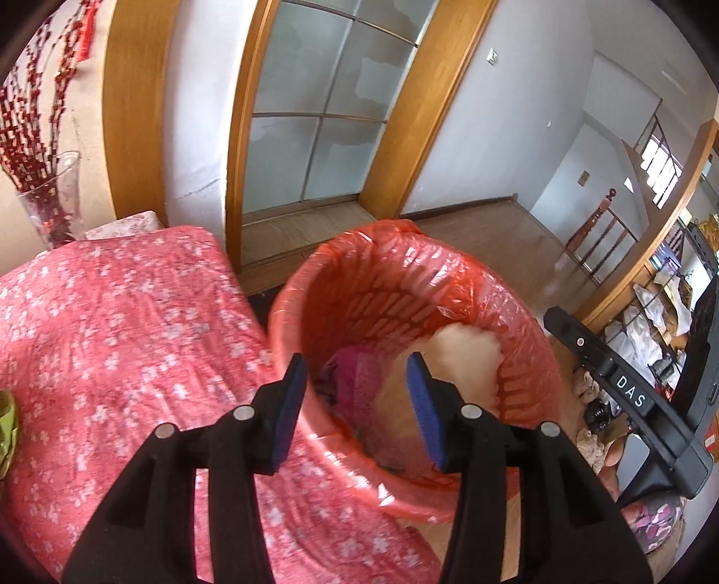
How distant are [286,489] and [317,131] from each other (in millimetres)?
1358

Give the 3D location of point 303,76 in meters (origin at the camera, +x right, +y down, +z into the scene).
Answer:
(-0.225, -0.898, 0.866)

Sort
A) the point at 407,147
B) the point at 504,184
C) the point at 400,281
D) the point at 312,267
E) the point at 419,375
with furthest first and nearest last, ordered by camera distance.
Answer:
the point at 504,184 > the point at 407,147 > the point at 400,281 > the point at 312,267 > the point at 419,375

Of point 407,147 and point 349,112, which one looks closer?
point 349,112

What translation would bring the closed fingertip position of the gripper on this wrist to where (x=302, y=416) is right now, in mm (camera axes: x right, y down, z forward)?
(-31, 36, 15)

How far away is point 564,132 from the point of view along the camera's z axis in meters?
2.65

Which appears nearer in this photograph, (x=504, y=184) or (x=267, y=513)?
(x=267, y=513)

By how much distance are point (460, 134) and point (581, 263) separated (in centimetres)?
287.3

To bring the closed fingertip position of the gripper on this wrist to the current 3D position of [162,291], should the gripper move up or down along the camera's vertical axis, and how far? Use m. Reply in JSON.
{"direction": "up", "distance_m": 0.037}

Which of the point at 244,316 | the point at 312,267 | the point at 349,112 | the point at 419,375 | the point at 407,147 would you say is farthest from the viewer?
the point at 407,147

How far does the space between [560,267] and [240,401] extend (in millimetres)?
3304

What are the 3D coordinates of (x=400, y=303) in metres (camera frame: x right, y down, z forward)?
(0.056, 0.012, 0.364)

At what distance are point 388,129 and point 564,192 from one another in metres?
4.23

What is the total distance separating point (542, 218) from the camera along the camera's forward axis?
389.4 cm

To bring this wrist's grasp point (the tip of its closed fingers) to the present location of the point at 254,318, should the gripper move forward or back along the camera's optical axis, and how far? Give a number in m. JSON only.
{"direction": "forward", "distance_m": 0.065}

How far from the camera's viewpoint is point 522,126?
5.783ft

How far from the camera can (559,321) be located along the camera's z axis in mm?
152

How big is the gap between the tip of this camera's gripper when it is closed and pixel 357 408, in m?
0.24

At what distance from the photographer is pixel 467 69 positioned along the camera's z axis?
0.95 m

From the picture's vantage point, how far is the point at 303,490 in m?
0.13

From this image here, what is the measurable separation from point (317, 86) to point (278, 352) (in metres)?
1.23

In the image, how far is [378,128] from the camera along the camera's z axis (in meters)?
1.35

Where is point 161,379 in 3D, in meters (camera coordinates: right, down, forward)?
(-0.124, 0.055, 0.137)

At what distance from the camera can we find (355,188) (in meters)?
1.63

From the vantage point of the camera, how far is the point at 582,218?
3458mm

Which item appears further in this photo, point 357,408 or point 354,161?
point 354,161

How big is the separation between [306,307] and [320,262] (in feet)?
0.16
